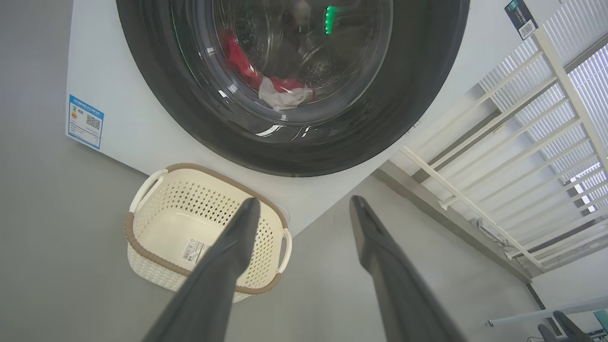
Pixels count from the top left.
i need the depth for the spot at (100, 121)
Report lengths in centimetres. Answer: 44.3 cm
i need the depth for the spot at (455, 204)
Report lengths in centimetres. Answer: 166.4 cm
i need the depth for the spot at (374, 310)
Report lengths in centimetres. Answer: 69.8 cm
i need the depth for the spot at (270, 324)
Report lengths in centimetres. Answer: 49.6 cm
